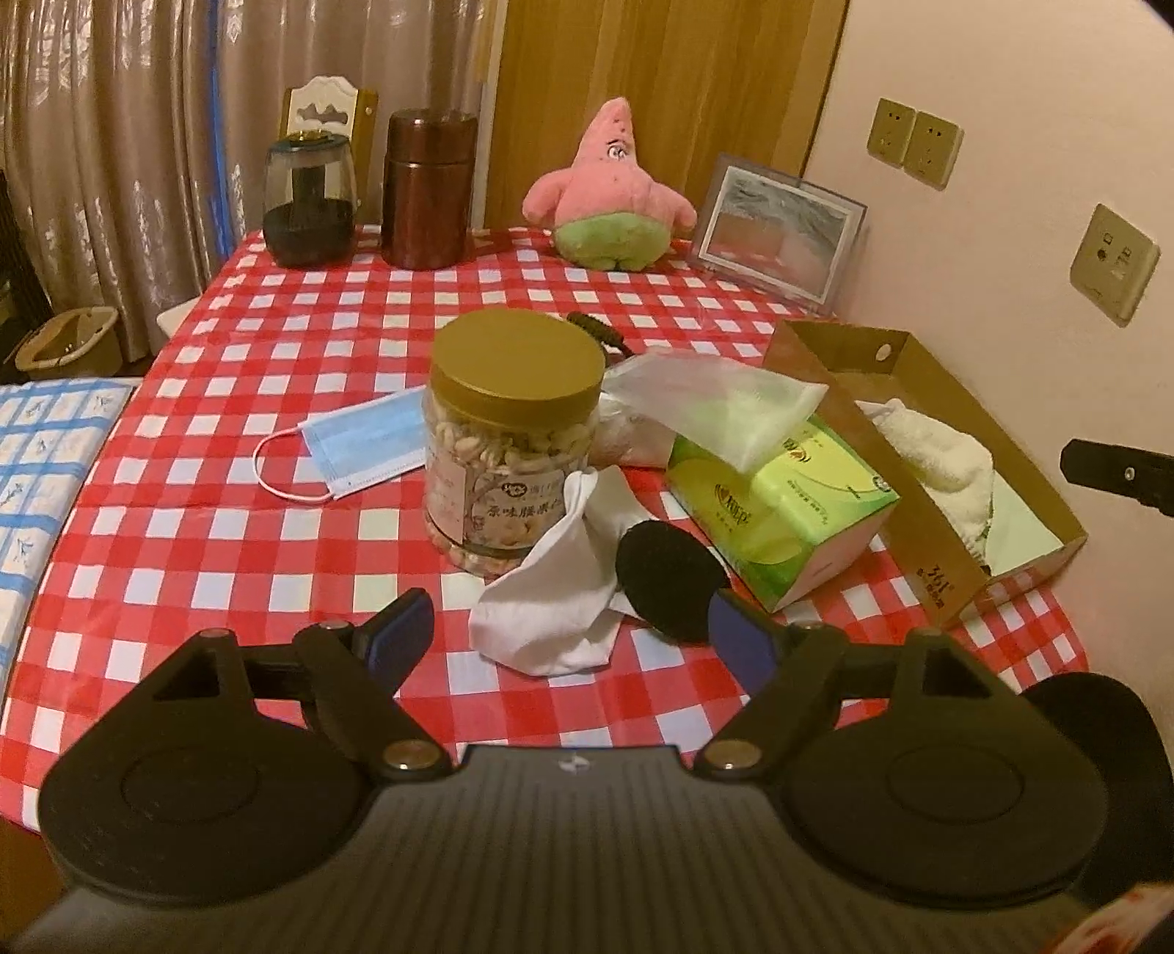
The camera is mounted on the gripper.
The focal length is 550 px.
Which side of the photo, top or bottom, should a crop start from so that the blue face mask disappears before the pink star plush toy? Answer: Bottom
If the camera focused exactly on the round-lidded jar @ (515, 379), would the blue face mask be blurred because it lies in front of the focus or behind the focus? Answer: Behind the focus
Compared with the pink star plush toy, does the round-lidded jar have more room between it and the photo's bottom edge? Answer: No
To set a cup down right next to the blue face mask, which side of the image should it go on, right or left? Answer: Left
Were both items moved onto the same ray from the camera without changing their distances, which would be the occluded one, the round-lidded jar or the blue face mask? Answer: The blue face mask
To avoid crossing, the arm entering from the image's right edge should take which object, the pink star plush toy or the blue face mask? Answer: The pink star plush toy
